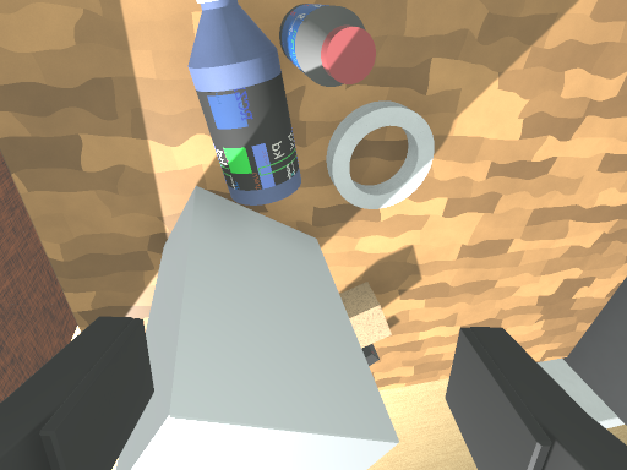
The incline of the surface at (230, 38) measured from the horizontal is 34°.
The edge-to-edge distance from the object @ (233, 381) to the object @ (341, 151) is 6.6 cm.
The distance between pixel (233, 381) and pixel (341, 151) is 23.3 cm.
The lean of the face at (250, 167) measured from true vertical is 76°.
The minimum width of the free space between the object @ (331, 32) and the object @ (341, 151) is 5.7 cm.
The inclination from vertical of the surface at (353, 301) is 0°.
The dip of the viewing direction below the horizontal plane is 54°.
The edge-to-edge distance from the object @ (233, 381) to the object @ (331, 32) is 14.9 cm.
